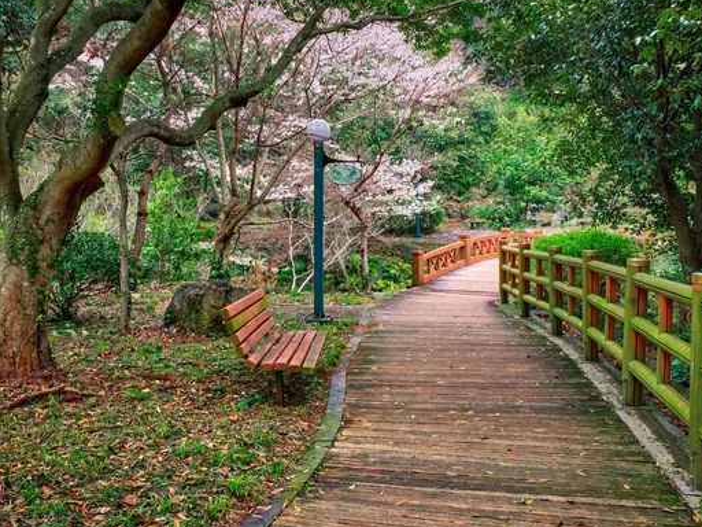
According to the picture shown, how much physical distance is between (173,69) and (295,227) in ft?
20.5

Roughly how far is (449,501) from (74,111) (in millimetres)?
11158

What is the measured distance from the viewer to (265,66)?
11.4 m

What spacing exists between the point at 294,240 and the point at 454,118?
700 cm

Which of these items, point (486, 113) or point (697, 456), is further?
point (486, 113)

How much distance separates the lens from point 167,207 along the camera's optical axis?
41.2 ft

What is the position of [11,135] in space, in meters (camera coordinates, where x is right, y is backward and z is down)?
(-3.00, -5.08, -1.13)

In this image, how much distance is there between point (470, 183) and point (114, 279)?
61.2 feet

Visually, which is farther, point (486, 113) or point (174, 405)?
point (486, 113)

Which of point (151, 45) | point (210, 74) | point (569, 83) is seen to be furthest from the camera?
point (210, 74)

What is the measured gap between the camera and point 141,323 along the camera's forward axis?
8626 mm

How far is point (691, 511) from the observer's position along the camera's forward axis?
3.16m

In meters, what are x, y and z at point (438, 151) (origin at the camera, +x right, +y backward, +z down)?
(3.52, -23.43, -4.52)

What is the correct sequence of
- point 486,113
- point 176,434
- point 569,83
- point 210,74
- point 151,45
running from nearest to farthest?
1. point 176,434
2. point 151,45
3. point 569,83
4. point 210,74
5. point 486,113

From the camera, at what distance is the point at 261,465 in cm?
376

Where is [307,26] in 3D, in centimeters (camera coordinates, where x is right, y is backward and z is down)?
(-51, -686, -281)

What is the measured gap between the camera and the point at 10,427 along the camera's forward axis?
4027mm

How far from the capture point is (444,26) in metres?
9.05

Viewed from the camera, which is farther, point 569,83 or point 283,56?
point 569,83

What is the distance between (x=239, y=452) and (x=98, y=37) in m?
9.86

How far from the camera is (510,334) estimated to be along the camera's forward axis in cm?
786

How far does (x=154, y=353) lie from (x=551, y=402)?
434 cm

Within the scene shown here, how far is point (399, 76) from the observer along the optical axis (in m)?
12.9
